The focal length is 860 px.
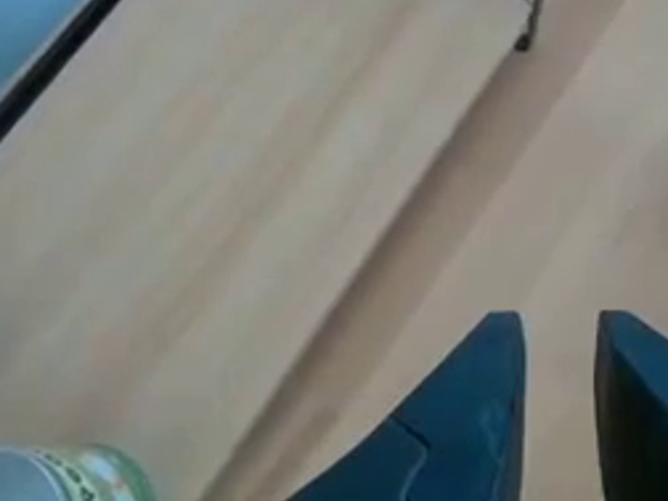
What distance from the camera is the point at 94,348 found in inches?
17.92

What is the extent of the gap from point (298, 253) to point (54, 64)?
0.193 meters

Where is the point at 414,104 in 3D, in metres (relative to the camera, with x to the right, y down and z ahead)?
(0.045, -0.080, 0.465)

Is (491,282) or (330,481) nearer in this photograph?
(330,481)

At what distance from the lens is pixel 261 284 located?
453 mm

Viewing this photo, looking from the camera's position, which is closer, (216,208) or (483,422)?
(483,422)

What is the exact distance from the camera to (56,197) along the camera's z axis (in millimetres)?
475

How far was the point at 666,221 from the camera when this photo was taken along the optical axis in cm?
47.9

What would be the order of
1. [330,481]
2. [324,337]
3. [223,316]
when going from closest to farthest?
1. [330,481]
2. [223,316]
3. [324,337]

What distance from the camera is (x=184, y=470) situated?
437mm

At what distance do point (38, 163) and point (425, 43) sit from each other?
0.216m

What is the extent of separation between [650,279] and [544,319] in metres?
0.066

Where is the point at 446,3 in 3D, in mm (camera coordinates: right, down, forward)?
(64, -140, 477)

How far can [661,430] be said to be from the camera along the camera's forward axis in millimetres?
74

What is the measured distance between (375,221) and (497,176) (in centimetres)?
9.0

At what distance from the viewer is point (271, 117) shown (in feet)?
1.550

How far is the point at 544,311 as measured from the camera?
477 millimetres

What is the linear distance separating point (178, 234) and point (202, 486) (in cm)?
12.6

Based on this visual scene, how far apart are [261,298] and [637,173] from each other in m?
0.229

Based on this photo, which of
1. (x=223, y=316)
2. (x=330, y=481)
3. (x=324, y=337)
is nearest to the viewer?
(x=330, y=481)

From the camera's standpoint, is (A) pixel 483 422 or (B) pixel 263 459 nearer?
(A) pixel 483 422

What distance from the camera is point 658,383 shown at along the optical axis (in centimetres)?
8.0

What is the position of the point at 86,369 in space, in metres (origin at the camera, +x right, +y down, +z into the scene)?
(-0.120, 0.058, 0.453)
